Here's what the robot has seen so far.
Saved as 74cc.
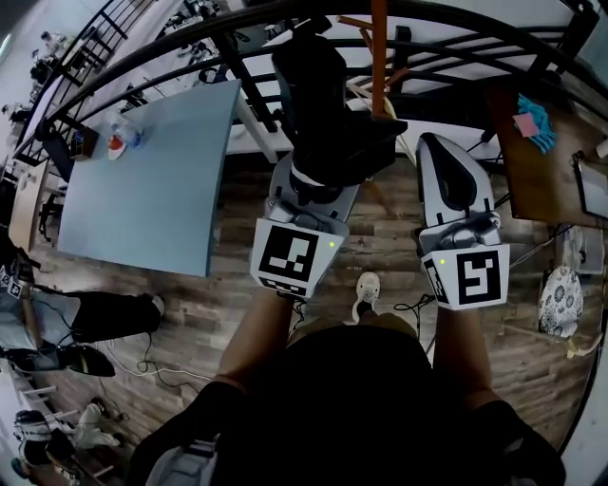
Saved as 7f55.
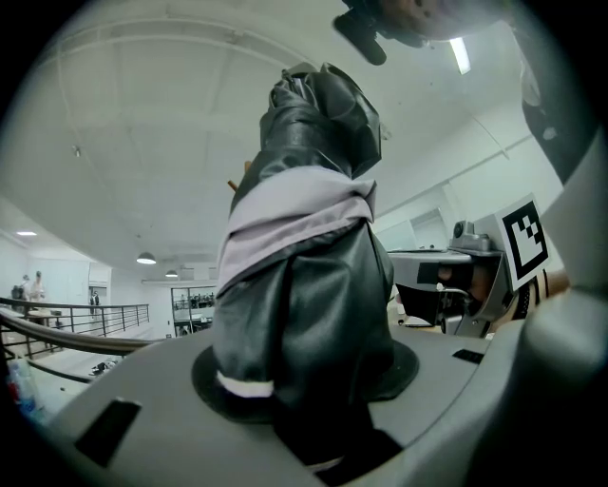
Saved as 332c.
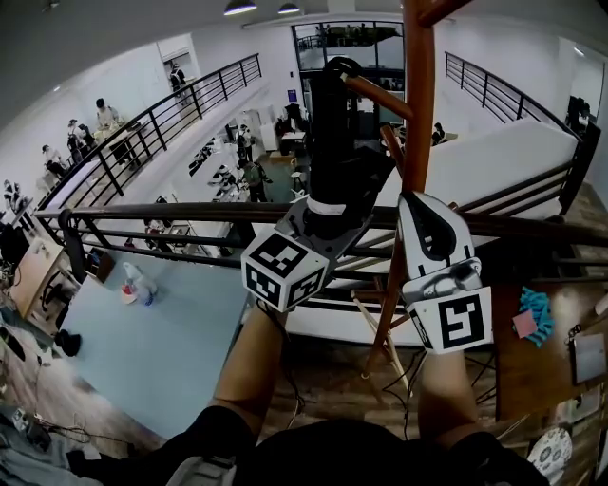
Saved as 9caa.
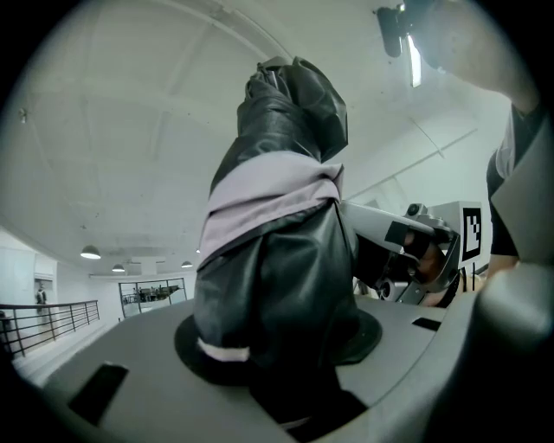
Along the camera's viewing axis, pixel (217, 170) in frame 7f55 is 2.51 meters out.
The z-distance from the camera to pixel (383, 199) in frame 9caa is 3.32 meters.
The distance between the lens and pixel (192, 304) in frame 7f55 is 5.23 meters.
